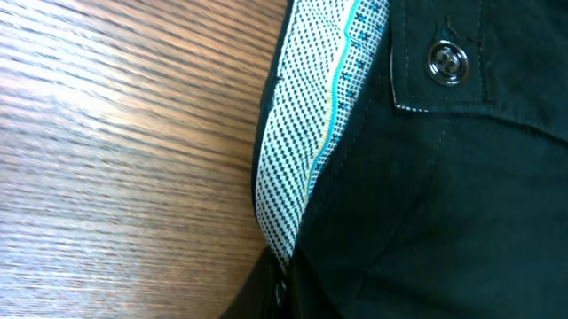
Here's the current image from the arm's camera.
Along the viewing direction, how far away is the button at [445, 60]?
about 10.4 centimetres
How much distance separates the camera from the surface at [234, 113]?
about 9.3 centimetres
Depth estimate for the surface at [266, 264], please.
about 7.9 centimetres
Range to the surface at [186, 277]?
about 9.6 centimetres
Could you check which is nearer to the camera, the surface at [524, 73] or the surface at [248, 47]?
the surface at [248, 47]
